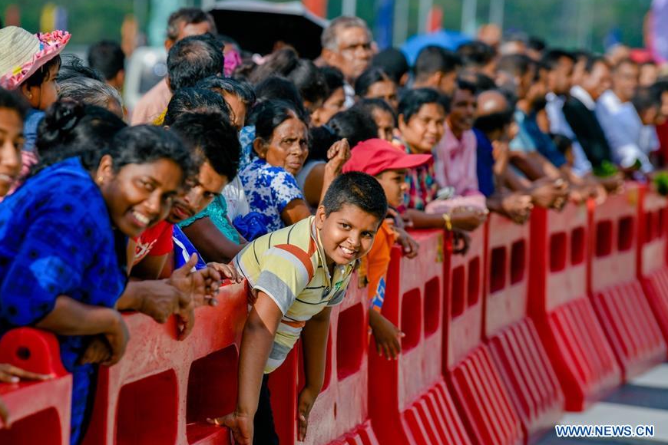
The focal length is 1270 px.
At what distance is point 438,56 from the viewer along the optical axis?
31.8 ft

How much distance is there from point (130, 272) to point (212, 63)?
7.40ft

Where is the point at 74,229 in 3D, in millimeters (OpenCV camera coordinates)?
(-682, 17, 3329)

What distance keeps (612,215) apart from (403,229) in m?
5.14

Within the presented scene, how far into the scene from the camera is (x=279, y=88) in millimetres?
6589

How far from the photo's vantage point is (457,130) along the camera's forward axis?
888 centimetres

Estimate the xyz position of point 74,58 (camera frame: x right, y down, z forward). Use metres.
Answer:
(-1.20, -0.76, 5.85)

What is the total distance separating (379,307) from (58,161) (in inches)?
109

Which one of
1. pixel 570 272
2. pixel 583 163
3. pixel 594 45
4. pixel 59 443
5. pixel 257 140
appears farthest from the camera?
pixel 594 45

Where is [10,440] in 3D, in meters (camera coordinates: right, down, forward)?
(-0.87, 0.58, 3.40)

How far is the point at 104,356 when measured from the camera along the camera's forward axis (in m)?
3.53

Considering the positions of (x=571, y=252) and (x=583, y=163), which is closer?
(x=571, y=252)

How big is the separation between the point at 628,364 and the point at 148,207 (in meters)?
7.70

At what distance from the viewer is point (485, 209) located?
7740mm

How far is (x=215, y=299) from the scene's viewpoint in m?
4.15

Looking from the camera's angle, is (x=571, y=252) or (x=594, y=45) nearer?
(x=571, y=252)

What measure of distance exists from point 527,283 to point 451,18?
6517 centimetres

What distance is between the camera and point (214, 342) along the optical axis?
14.4 feet

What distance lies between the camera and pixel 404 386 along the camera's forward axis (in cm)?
642

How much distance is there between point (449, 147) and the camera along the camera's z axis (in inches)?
337

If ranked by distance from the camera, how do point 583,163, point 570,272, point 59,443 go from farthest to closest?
point 583,163, point 570,272, point 59,443

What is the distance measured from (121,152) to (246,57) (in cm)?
555
